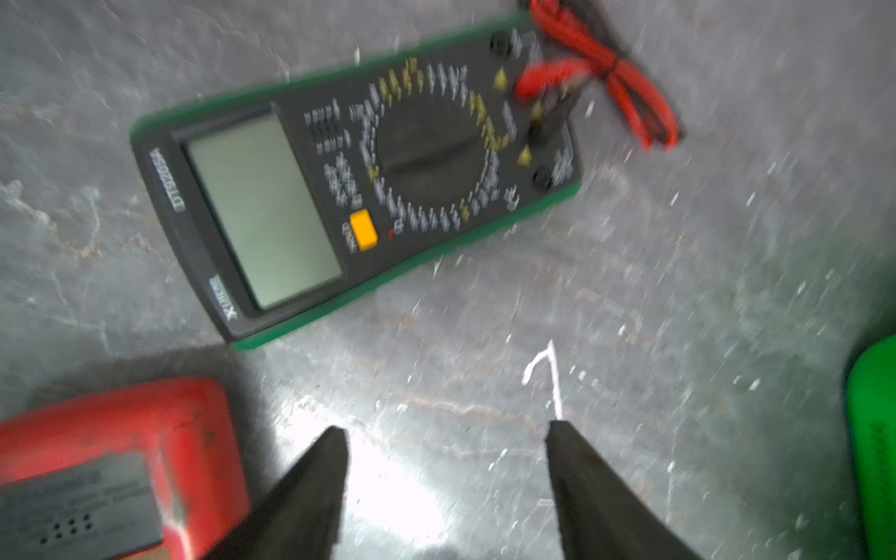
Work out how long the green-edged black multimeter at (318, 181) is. 147 mm.
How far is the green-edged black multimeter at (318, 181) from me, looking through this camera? 121 mm.
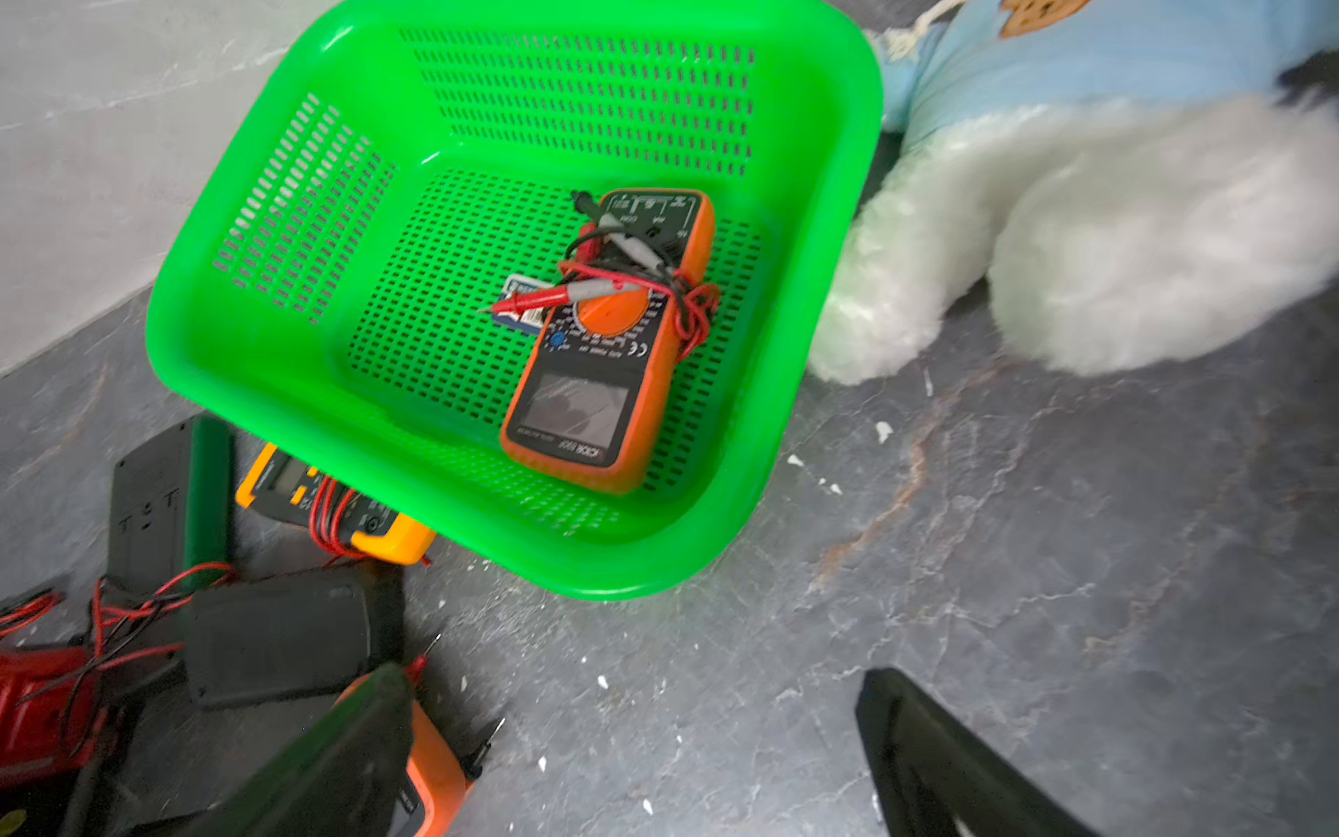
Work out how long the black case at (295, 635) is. 124 mm.
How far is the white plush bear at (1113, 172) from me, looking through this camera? 129 mm.
